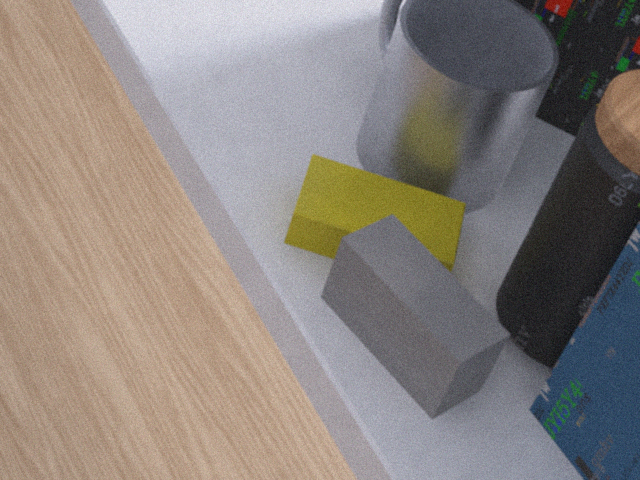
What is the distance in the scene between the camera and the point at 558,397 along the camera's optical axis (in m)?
0.613

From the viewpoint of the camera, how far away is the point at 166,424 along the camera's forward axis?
158.0 cm

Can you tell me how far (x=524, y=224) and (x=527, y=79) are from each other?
0.075 meters

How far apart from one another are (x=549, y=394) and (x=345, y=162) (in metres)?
0.174

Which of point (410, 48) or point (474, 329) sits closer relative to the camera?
point (474, 329)

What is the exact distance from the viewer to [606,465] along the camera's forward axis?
1.961 ft

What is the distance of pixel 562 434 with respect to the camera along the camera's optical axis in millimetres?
618

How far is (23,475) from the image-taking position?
58.75 inches

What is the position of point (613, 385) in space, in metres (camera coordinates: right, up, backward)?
(0.124, -0.061, -0.580)

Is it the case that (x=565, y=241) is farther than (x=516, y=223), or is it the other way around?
(x=516, y=223)

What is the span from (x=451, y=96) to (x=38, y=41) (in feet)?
4.636

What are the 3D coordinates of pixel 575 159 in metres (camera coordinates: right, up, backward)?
(0.109, 0.034, -0.589)

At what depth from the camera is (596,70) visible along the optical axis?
0.744 metres

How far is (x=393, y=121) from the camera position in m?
0.684

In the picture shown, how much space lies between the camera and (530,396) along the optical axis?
2.100ft

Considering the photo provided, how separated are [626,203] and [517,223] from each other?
5.89 inches

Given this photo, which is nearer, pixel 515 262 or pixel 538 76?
pixel 515 262
